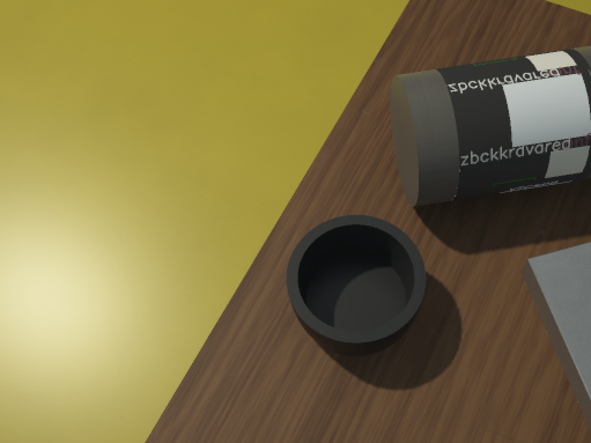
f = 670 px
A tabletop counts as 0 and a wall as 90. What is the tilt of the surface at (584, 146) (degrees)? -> 61
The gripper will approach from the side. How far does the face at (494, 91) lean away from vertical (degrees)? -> 86
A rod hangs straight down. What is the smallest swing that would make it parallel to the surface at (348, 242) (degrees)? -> 6
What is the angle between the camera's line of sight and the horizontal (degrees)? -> 61
